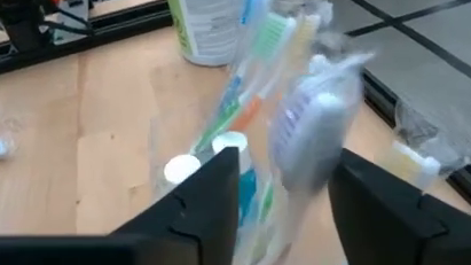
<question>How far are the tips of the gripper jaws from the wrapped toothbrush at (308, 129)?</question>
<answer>about 20 millimetres</answer>
